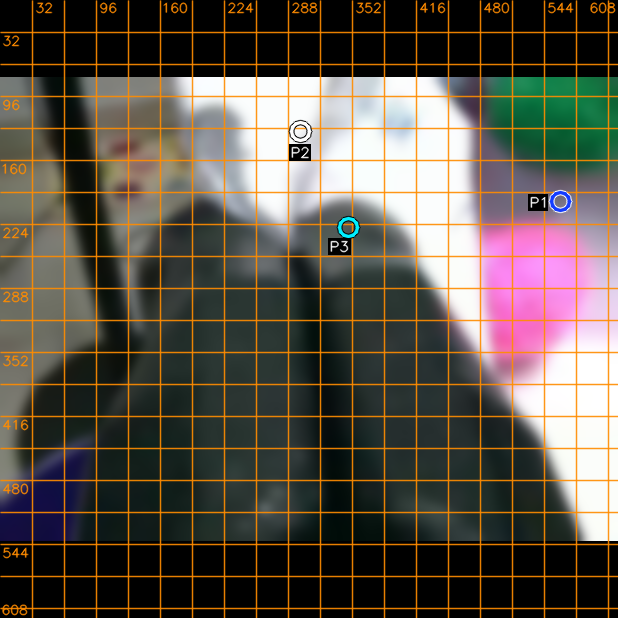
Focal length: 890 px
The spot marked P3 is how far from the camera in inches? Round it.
around 4 inches

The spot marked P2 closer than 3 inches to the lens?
no

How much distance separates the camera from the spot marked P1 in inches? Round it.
around 6 inches

